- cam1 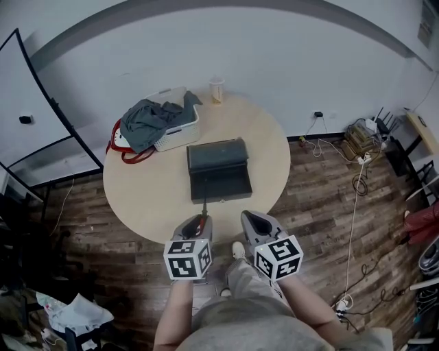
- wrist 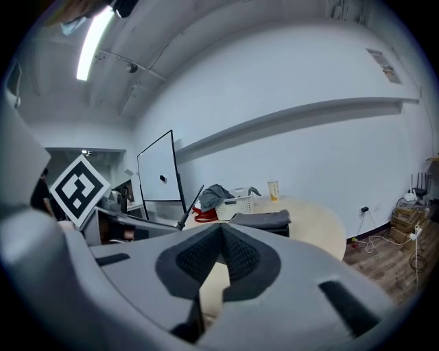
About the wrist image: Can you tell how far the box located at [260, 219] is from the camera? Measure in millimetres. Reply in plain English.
I'd estimate 380 millimeters.
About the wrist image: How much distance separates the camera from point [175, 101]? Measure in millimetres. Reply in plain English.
1358 millimeters or so.
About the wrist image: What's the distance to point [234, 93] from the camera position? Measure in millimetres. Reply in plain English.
Point [234, 93] sits about 916 millimeters away.
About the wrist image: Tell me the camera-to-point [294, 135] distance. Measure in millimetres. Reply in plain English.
799 millimeters, roughly.
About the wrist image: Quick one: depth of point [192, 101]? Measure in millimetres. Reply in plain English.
Estimated at 1187 millimeters.
